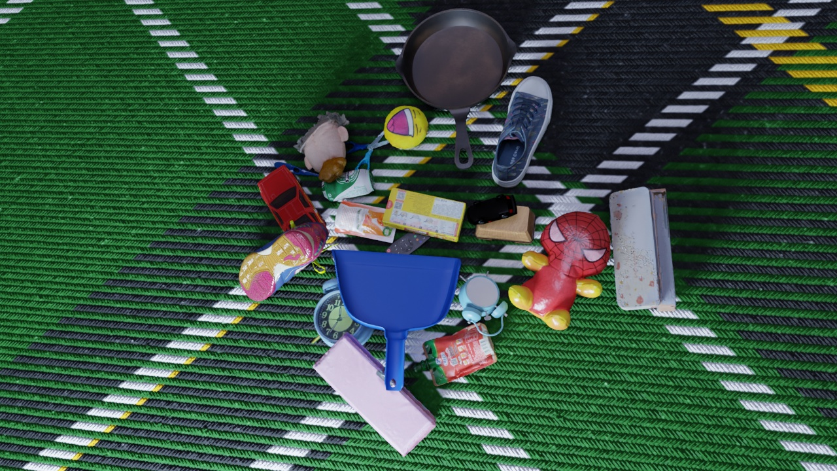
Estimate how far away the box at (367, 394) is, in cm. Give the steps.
Edges: (328, 349), (421, 440)
Physical size parallel to the image plane ≈ 23.4 cm
Size in the image = √((421 − 328)² + (440 − 349)²) = 130 px
Focal length ≈ 600 px
Depth = focal length × physical size ÷ size in the image = 600 × 23.4 ÷ 130 = 108.0 cm
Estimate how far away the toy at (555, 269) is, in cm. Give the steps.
Edges: (597, 215), (518, 308)
Physical size parallel to the image plane ≈ 21.9 cm
Size in the image = √((597 − 518)² + (308 − 215)²) = 122 px
Depth = focal length × physical size ÷ size in the image = 600 × 21.9 ÷ 122 = 107.7 cm
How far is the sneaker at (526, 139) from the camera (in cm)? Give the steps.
Edges: (539, 77), (507, 187)
Physical size parallel to the image plane ≈ 22.4 cm
Size in the image = √((539 − 507)² + (187 − 77)²) = 115 px
Depth = focal length × physical size ÷ size in the image = 600 × 22.4 ÷ 115 = 116.9 cm
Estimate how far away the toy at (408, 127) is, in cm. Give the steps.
Edges: (383, 127), (428, 127)
Physical size parallel to the image plane ≈ 9.1 cm
Size in the image = 428 − 383 = 45 px
Depth = focal length × physical size ÷ size in the image = 600 × 9.1 ÷ 45 = 121.3 cm
